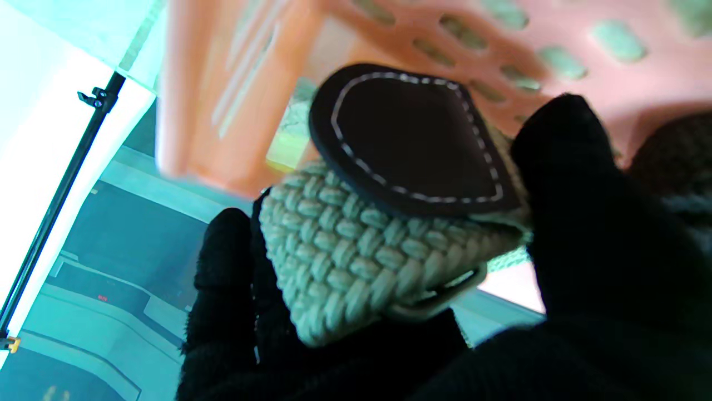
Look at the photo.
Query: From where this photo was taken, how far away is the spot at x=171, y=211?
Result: About 528 millimetres
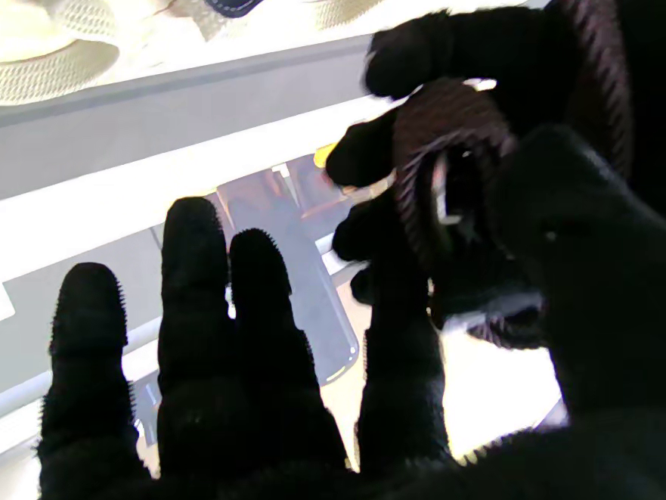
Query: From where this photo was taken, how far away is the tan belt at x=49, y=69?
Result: About 296 millimetres
